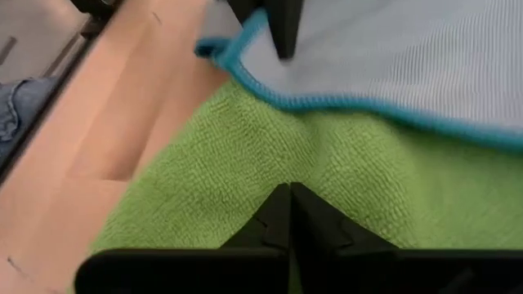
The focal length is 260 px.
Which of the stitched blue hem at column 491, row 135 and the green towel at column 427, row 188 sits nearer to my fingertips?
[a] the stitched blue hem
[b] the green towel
[b]
